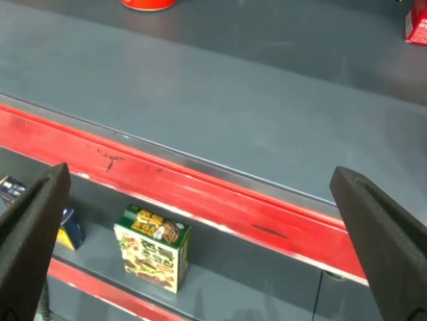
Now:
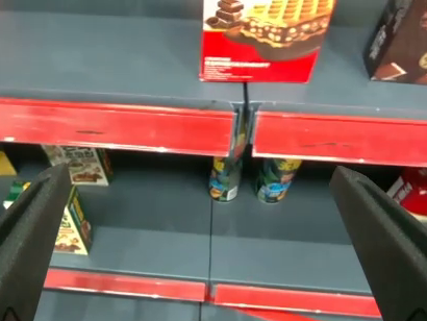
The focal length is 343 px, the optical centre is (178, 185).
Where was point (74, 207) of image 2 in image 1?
[183, 250]
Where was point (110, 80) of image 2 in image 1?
[311, 174]
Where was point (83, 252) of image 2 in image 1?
[173, 290]
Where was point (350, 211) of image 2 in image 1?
on the gripper
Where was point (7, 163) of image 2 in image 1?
hidden
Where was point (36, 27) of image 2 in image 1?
[222, 76]
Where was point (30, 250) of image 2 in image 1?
on the gripper
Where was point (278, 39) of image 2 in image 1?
out of view
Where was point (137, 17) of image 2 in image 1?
[342, 85]
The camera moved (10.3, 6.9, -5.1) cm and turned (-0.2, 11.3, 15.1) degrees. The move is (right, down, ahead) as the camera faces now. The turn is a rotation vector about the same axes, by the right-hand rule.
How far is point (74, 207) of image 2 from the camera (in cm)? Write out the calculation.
Same point in image 1: (183, 250)
Lens distortion: small
With the camera's turn undone = (183, 250) rotated by (0.2, -11.3, -15.1) degrees = (132, 255)
Parallax in x = 132 - 74 = 58 px
Pixels from centre = 132 - 178 = -46 px
Depth = (focal length * move right - pixels from centre * move ahead) / parallax = (343 * 10.3 - (-46) * (-5.1)) / 58 = (3532.9 - 234.6) / 58 = 3298.3 / 58 = 56.9 cm
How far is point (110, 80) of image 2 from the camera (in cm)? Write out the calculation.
Same point in image 1: (311, 174)
Lens distortion: small
With the camera's turn undone = (311, 174) rotated by (0.2, -11.3, -15.1) degrees = (232, 150)
Parallax in x = 232 - 110 = 122 px
Pixels from centre = 232 - 178 = 54 px
Depth = (focal length * move right - pixels from centre * move ahead) / parallax = (343 * 10.3 - 54 * (-5.1)) / 122 = (3532.9 - (-275.4)) / 122 = 3808.3 / 122 = 31.2 cm
